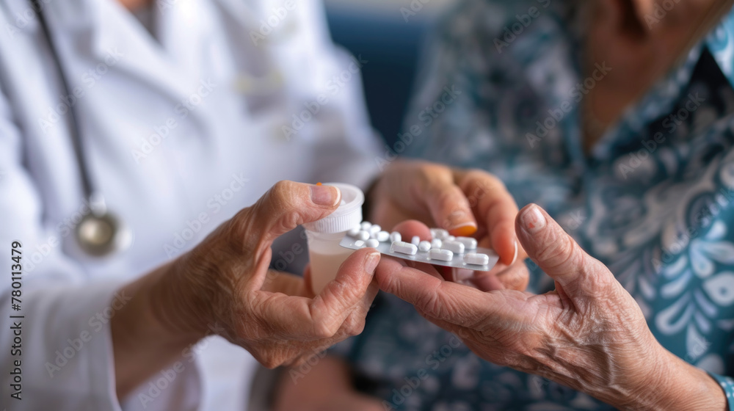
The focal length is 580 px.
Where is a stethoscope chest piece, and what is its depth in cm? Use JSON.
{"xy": [101, 231], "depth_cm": 45.3}
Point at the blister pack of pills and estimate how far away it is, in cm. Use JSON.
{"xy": [423, 249], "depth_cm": 33.4}
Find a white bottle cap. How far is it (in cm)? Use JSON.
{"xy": [341, 213], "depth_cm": 32.8}
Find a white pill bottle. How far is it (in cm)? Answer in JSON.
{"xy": [332, 235], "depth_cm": 34.2}
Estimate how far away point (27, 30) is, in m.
0.43
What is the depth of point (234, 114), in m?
0.56
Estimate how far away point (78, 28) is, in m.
0.45
